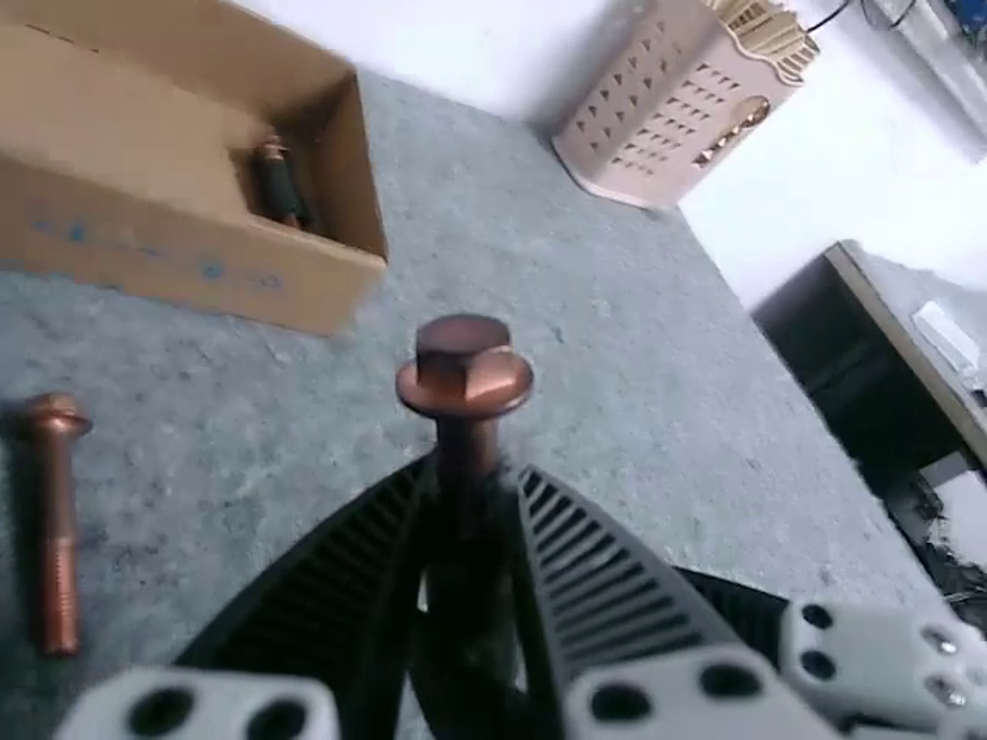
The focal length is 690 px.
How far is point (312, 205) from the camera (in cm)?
35.3
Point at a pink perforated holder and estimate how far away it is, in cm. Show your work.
Location: (679, 93)
Edge pixels: (608, 197), (733, 35)
Size in pixels = sqrt((733 - 608)^2 + (197 - 35)^2) = 205 px
Actual size: about 15.4 cm
Distance from the camera = focal length * actual size / size in pixels = 690 * 15.4 / 205 = 51.8 cm
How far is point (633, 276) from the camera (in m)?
0.54
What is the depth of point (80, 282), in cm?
25.3
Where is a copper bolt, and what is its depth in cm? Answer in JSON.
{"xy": [464, 372], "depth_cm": 10.2}
